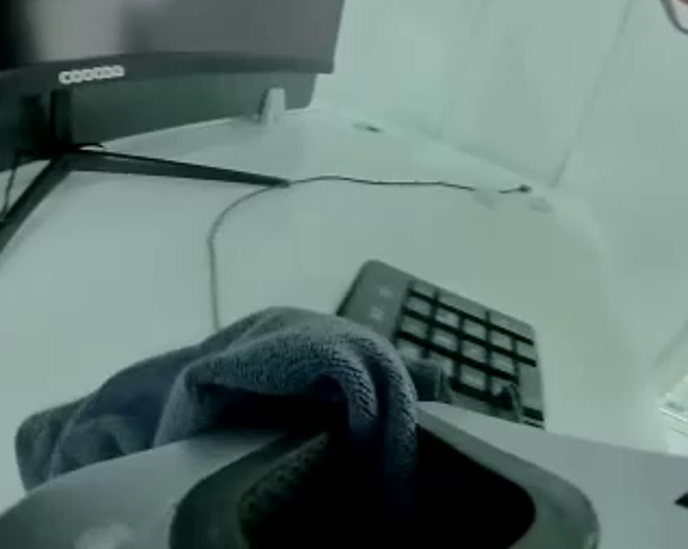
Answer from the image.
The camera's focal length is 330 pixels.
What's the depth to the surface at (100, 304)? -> 171 mm
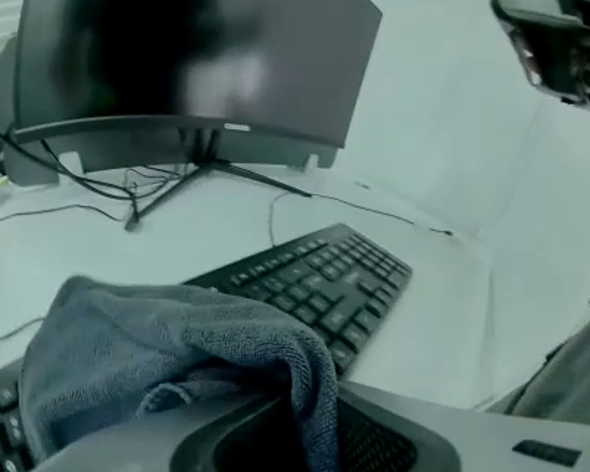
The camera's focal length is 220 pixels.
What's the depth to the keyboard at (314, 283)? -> 200 mm
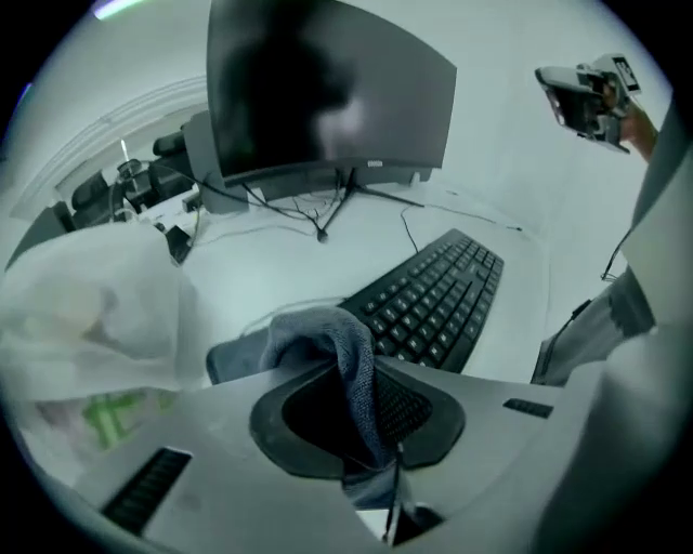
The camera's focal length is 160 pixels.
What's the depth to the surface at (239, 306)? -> 181 mm
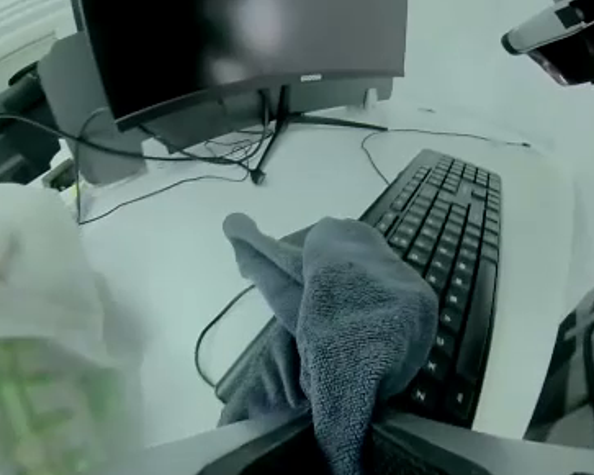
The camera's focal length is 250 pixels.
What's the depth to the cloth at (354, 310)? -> 94 mm
